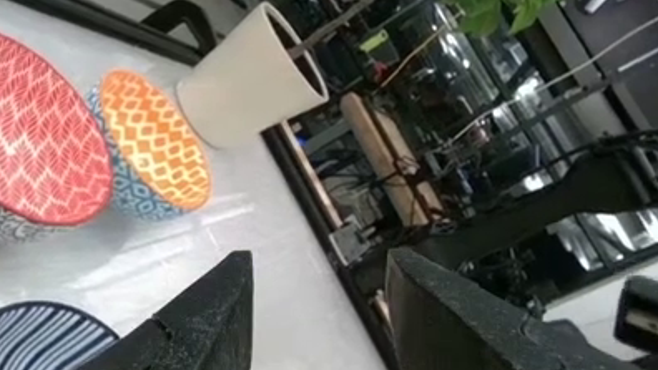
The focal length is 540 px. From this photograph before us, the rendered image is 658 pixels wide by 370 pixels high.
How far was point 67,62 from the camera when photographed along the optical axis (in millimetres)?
434

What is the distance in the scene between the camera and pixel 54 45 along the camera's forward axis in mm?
428

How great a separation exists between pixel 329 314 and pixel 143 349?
657 millimetres

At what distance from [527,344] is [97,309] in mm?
321

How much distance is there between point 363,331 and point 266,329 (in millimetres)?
290

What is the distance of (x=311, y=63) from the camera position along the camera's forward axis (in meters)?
0.662

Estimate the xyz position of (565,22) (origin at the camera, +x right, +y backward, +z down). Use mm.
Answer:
(1701, -4078, -1183)

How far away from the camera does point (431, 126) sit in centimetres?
365.3

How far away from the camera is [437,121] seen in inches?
143.65

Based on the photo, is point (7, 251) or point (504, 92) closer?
point (7, 251)

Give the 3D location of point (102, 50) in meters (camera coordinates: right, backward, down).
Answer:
(-0.219, -0.497, -0.130)

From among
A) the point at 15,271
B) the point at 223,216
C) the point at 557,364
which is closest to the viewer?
the point at 557,364

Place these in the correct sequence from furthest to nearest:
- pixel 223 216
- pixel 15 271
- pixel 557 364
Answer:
pixel 223 216, pixel 15 271, pixel 557 364

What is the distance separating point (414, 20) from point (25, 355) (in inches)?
143.32

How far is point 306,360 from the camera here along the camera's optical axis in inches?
22.65

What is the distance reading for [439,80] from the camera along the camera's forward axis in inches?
143.45

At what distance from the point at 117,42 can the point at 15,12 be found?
0.457 feet

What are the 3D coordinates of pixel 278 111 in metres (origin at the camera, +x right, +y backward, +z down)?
(-0.058, -0.600, -0.082)

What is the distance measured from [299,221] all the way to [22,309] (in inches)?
22.69

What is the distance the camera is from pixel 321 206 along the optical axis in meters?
0.857

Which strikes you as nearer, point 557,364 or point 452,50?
point 557,364

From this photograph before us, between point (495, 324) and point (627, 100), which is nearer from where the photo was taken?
point (495, 324)

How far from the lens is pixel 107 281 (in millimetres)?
354
